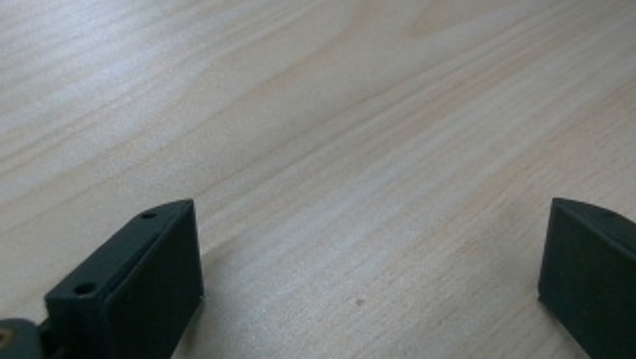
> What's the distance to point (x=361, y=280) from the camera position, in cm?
The depth is 10.4 centimetres.
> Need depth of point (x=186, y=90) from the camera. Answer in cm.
13.6 centimetres, roughly.
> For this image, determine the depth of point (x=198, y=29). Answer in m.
I'd estimate 0.150 metres.
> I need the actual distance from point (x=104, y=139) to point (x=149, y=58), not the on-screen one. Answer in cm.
roughly 3.2 centimetres
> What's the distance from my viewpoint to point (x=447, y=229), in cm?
I'd say 11.0 centimetres.
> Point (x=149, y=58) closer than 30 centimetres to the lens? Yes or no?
yes
